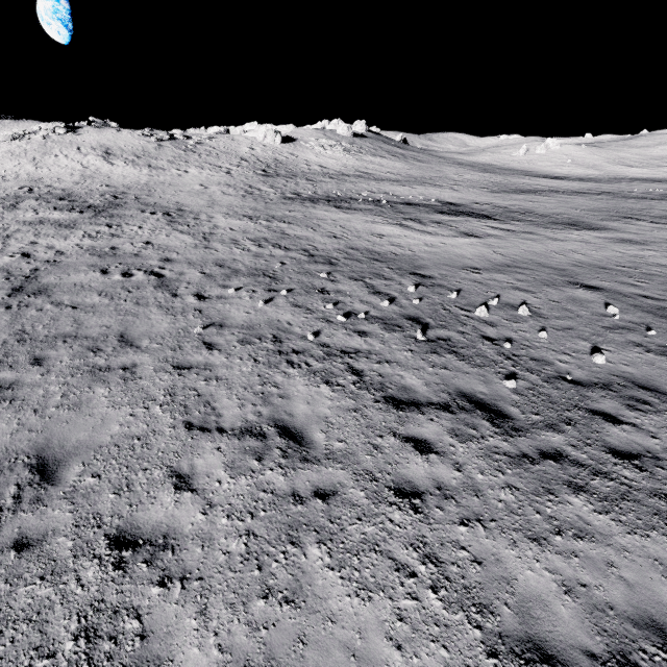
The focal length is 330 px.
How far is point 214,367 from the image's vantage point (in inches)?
318

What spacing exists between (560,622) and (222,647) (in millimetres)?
3857

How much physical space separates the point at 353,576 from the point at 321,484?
4.59 ft

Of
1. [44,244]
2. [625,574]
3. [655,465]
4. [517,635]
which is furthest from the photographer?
[44,244]

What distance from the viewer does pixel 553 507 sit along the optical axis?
5117 millimetres

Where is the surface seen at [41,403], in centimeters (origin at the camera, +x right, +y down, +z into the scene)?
(-606, 146, 691)

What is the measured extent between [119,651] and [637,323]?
47.0 ft

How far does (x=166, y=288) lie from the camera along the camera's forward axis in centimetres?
1216

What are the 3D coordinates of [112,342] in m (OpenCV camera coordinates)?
(-5.97, 0.24, 8.98)

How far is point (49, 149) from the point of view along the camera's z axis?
1559 inches

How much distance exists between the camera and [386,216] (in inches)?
961

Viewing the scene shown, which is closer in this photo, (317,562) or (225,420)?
(317,562)

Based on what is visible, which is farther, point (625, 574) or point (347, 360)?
point (347, 360)

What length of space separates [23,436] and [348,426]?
6.04 m

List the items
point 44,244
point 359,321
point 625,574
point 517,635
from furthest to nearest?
point 44,244 > point 359,321 > point 625,574 > point 517,635

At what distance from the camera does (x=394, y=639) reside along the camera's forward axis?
373 centimetres

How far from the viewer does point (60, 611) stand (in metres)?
3.91

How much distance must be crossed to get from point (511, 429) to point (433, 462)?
6.23 ft

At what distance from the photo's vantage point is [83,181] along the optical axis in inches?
1224

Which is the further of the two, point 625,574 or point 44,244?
point 44,244

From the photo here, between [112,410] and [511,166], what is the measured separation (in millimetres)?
87196

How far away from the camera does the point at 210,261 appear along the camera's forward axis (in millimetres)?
14750

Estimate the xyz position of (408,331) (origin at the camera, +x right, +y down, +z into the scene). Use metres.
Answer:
(2.18, -0.05, 9.77)
